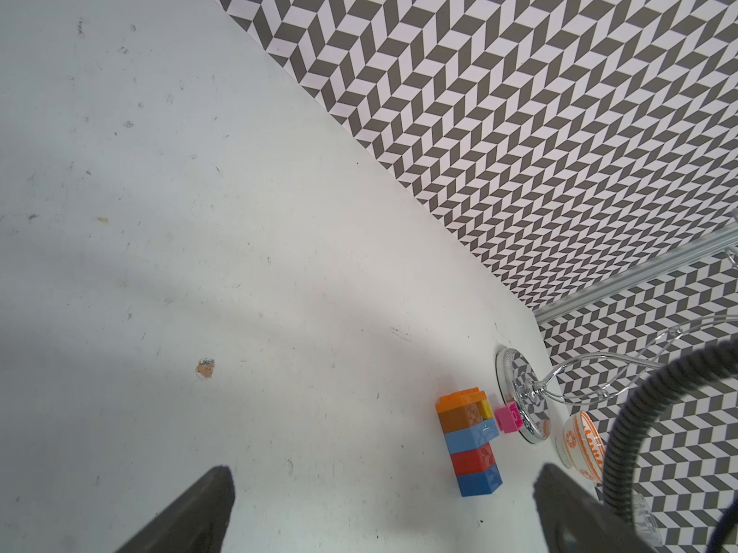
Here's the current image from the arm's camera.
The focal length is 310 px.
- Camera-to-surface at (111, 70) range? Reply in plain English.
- Roughly 23.0 centimeters from the viewpoint.
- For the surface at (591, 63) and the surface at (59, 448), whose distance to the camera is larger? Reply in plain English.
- The surface at (591, 63) is deeper.
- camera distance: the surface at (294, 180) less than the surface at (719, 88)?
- Yes
